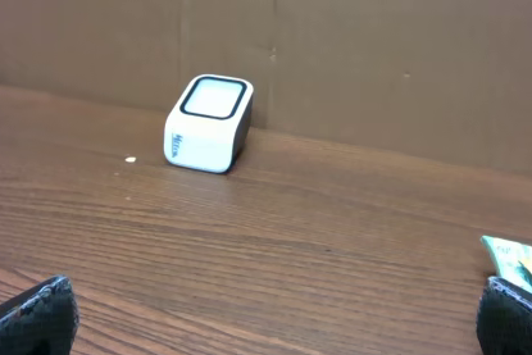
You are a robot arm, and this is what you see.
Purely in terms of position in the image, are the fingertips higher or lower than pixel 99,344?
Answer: higher
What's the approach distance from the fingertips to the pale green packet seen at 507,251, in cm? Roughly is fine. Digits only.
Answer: 22
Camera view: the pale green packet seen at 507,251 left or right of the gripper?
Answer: right
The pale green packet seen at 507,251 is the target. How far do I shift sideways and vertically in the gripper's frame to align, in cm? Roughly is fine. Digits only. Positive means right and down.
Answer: [20, 16]
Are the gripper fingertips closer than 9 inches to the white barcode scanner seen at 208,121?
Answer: no
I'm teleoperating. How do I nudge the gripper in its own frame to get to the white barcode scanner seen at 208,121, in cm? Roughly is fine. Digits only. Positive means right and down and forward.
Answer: [-8, 11, 41]
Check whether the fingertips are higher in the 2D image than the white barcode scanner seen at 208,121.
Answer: no
